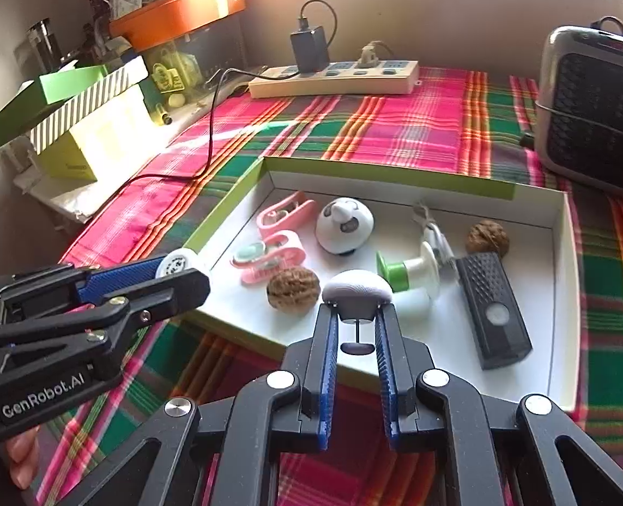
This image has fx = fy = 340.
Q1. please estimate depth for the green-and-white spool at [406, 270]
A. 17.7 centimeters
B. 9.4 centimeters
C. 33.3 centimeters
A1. A

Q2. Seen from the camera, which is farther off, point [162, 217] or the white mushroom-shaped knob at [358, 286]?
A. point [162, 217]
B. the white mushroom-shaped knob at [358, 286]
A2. A

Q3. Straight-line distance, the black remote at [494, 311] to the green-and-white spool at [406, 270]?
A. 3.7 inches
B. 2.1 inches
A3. B

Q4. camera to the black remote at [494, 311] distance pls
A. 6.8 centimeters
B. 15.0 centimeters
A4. B

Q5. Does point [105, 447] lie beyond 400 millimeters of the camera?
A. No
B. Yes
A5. A

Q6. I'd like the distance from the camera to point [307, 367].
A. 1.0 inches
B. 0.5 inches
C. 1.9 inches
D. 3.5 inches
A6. D

